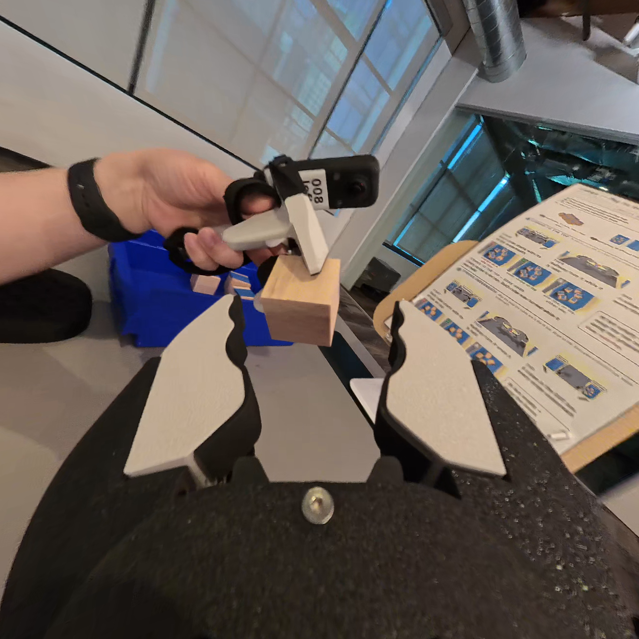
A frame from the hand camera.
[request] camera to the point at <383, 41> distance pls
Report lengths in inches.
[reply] 100.9 inches
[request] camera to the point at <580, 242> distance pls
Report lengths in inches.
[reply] 16.0 inches
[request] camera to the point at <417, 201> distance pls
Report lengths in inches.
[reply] 162.5 inches
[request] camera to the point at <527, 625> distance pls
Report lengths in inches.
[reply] 1.5 inches
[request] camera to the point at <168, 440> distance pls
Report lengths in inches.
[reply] 2.5 inches
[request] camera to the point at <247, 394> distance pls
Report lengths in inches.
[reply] 2.9 inches
